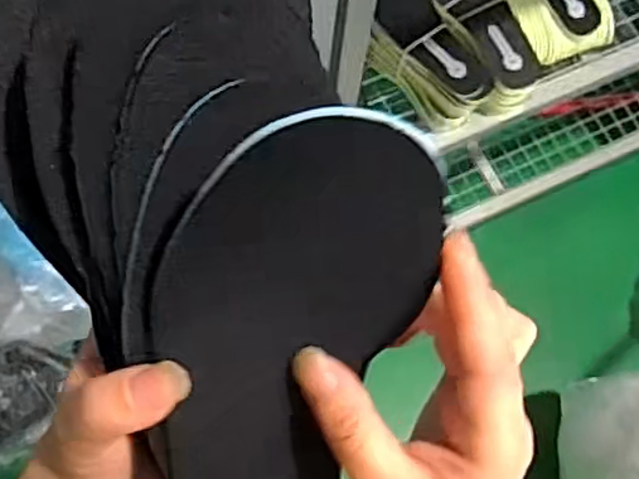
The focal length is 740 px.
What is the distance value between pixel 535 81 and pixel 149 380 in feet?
2.50

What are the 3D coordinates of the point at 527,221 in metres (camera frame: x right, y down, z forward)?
(0.392, -0.027, 1.434)

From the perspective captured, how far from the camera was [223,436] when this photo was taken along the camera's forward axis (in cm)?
24.1

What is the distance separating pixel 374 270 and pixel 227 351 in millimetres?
56

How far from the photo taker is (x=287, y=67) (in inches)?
8.89

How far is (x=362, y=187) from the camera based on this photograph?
0.24m

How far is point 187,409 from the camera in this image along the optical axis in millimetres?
232

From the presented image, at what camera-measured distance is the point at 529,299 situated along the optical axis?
1440 millimetres

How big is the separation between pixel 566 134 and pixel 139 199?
125.9cm

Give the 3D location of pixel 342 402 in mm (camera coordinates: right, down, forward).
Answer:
(7, 53, 234)

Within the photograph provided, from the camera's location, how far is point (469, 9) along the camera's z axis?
893 millimetres

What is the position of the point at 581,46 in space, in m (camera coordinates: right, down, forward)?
(0.301, -0.216, 0.907)

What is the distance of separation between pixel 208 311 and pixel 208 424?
0.04m

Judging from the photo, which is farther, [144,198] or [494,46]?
[494,46]

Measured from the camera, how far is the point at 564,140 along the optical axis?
136.1cm

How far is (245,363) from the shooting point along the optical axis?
0.786 ft

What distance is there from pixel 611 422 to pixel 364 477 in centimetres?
90.2

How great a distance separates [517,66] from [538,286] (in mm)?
672

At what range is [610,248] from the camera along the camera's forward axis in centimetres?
142.3
